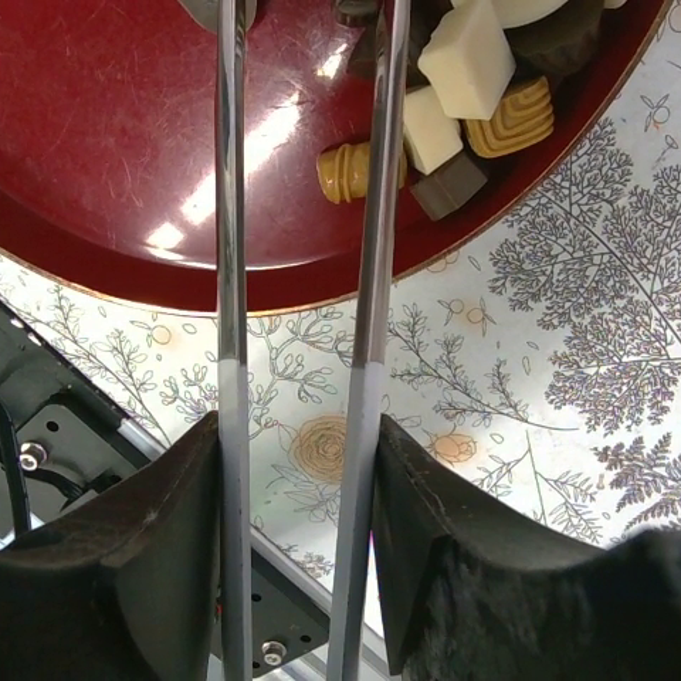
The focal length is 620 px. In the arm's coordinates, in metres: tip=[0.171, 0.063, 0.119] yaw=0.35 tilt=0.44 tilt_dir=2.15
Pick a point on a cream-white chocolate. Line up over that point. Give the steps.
Cream-white chocolate: at (432, 128)
Going straight down, the gripper lands at: (328, 285)
Gap right in the image ≈ 0.034 m
Gap up in the image ≈ 0.058 m
Image right, in the arm's axes = (cos(yaw), sin(yaw)) = (cos(0.35), sin(0.35)) = (0.939, 0.343)
Image up, in the arm's axes = (-sin(yaw), cos(yaw)) = (-0.343, 0.939)
Move = gap right · image right + gap up · image up = 0.034 · (0.939, 0.343) + 0.058 · (-0.343, 0.939) = (0.012, 0.066) m
New position = tip + move = (0.171, 0.063) + (0.012, 0.066) = (0.183, 0.129) m
Distance to move = √(0.012² + 0.066²) = 0.067 m
Lined up already (within 0.02 m)? 0.067 ≥ 0.02, so no
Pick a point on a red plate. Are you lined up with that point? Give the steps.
Red plate: at (31, 105)
Going straight down, the gripper lands at: (328, 285)
Gap right in the image ≈ -0.115 m
Gap up in the image ≈ 0.063 m
Image right, in the arm's axes = (cos(yaw), sin(yaw)) = (cos(0.35), sin(0.35)) = (0.939, 0.343)
Image up, in the arm's axes = (-sin(yaw), cos(yaw)) = (-0.343, 0.939)
Move = gap right · image right + gap up · image up = -0.115 · (0.939, 0.343) + 0.063 · (-0.343, 0.939) = (-0.130, 0.020) m
New position = tip + move = (0.171, 0.063) + (-0.130, 0.020) = (0.041, 0.083) m
Distance to move = √((-0.130)² + 0.020²) = 0.132 m
Lined up (within 0.02 m)? 0.132 ≥ 0.02, so no
